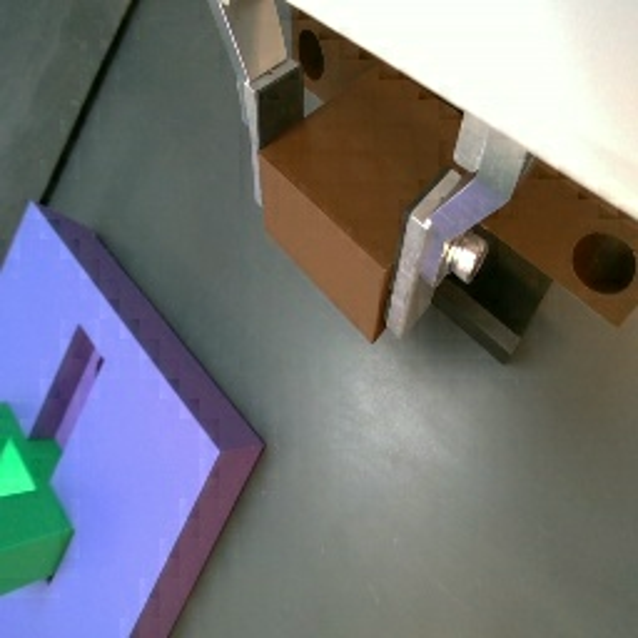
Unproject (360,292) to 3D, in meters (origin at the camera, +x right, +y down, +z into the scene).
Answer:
(0.017, -0.008, 0.140)

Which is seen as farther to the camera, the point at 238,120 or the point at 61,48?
the point at 61,48

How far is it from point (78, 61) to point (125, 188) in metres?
0.11

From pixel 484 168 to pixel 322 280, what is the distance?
0.07 meters

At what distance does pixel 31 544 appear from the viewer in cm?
22.4

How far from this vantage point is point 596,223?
0.15m

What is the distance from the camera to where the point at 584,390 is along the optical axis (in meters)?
0.20

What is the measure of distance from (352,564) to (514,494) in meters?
0.10

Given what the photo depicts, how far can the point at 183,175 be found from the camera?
317 millimetres

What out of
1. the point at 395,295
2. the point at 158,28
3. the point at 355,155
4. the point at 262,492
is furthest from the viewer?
the point at 158,28

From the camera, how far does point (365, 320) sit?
0.14 m

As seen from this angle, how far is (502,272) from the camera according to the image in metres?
0.21

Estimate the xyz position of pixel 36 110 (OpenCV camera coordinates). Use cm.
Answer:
(-25.4, -14.6, 35.6)

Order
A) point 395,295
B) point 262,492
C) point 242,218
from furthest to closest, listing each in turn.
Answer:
point 242,218
point 262,492
point 395,295

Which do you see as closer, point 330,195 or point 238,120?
point 330,195

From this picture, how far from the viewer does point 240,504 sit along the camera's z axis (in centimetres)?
26.3

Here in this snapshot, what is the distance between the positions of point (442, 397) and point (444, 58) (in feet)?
0.57

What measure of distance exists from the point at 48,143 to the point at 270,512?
1.088 feet

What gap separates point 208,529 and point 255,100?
19.2 cm

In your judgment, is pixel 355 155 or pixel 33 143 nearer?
pixel 355 155

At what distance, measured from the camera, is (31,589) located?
0.834 ft

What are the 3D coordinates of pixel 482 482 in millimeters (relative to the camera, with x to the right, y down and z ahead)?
(92, 65, 210)

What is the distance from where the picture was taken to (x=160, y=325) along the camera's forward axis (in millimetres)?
289
